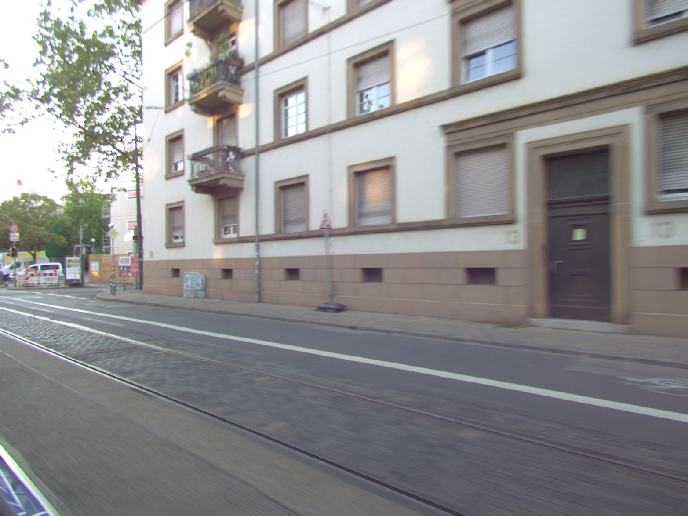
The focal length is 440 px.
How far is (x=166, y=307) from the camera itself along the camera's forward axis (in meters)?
16.8

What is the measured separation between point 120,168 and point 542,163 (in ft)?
115

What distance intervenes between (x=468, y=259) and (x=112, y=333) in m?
8.52

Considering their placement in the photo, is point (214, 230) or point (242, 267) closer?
point (242, 267)

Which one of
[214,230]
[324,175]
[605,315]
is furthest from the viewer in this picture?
[214,230]

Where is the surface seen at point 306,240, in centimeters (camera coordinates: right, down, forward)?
(-122, -57, 1448)

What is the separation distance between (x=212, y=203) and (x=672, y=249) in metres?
15.7

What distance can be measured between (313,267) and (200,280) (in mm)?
6734

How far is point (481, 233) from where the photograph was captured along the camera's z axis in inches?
408

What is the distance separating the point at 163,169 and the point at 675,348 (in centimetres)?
2096

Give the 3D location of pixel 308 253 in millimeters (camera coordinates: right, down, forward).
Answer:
(-1145, -129, 14400)

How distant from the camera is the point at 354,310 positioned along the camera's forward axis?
13.0 metres

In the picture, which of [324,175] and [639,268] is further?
[324,175]

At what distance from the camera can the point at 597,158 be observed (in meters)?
9.03

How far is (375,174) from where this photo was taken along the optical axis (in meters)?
12.8

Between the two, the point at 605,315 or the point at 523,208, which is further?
the point at 523,208

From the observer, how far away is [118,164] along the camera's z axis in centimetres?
3133

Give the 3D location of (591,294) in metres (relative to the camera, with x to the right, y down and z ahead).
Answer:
(5.16, 0.74, 9.06)

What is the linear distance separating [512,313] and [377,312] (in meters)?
3.90

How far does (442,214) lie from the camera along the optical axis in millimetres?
11074

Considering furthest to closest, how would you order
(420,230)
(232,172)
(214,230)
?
(214,230) → (232,172) → (420,230)

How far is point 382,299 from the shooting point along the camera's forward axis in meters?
12.3

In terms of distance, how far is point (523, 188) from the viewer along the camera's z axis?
9.66 m
